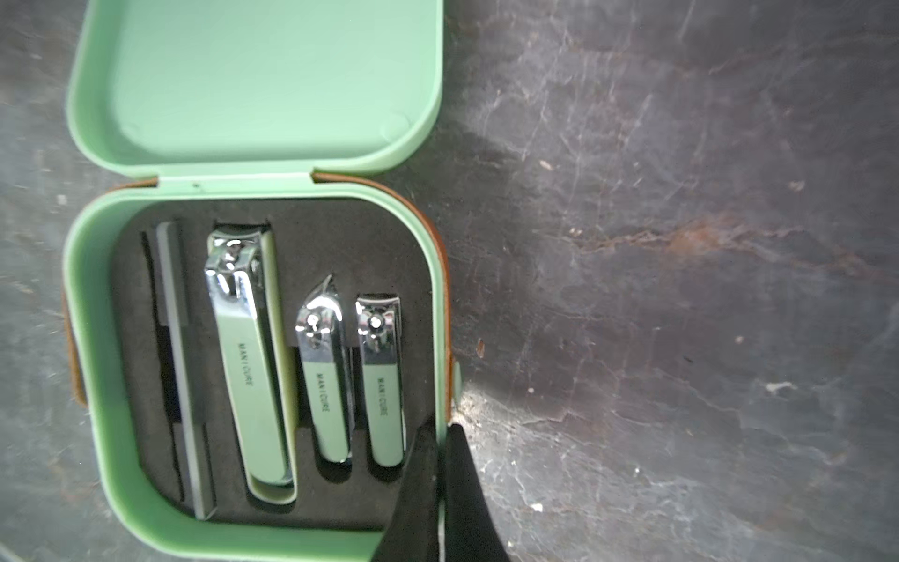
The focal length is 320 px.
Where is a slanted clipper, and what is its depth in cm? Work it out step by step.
Position in the image: (235, 282)
Opposite edges: (235, 227), (257, 479)
Size in pixels = √((257 - 235)² + (479 - 227)²) = 253 px
Real size ≈ 7.4 cm
Distance = focal length × real size / size in pixels = 320 × 7.4 / 253 = 9.4 cm
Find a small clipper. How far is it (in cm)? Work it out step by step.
Position in the image: (376, 309)
Opposite edges: (377, 296), (386, 466)
Size in pixels = √((386 - 377)² + (466 - 296)²) = 170 px
Real size ≈ 5.1 cm
Distance = focal length × real size / size in pixels = 320 × 5.1 / 170 = 9.6 cm
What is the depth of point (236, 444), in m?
0.10
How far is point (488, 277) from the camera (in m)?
0.12
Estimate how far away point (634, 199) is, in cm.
11.1
